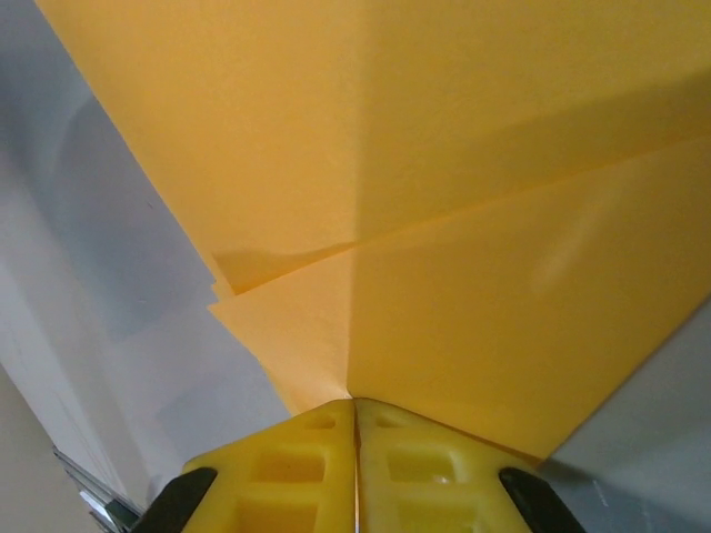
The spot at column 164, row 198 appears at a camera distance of 105 mm.
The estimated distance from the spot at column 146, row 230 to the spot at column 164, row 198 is 20 mm.
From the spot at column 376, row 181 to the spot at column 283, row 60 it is 23 mm.
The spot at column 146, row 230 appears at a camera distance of 119 mm.
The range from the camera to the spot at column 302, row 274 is 85 mm.
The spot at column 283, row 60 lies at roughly 65 mm from the camera.
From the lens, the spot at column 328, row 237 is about 76 mm away.
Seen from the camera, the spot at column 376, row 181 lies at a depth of 65 mm.
